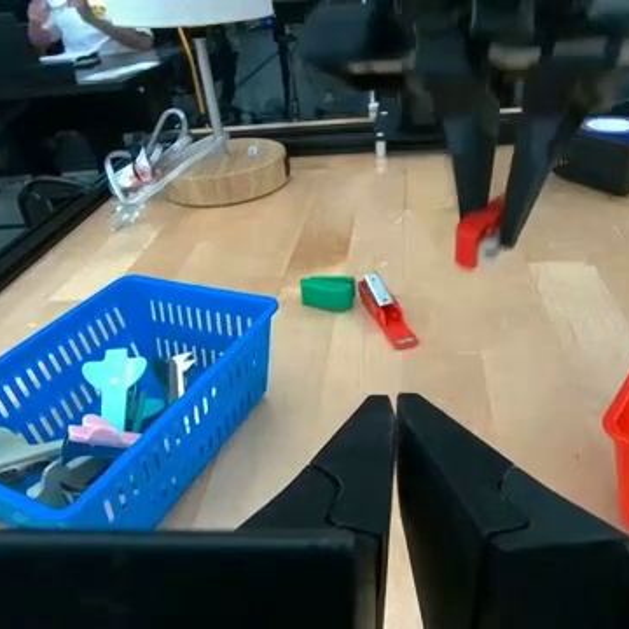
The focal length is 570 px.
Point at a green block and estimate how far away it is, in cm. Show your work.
Pixel: (325, 289)
Opposite edges: (301, 294), (353, 294)
Span in the image = 353 - 301 = 52 px
Actual span ≈ 3.9 cm
Depth = focal length * actual span / span in the image = 570 * 3.9 / 52 = 42.8 cm
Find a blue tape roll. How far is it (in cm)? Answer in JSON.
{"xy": [617, 128], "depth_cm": 54.2}
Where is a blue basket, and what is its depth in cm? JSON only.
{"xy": [159, 317], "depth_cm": 34.8}
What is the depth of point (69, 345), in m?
0.31
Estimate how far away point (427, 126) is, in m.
0.71
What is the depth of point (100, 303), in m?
0.33
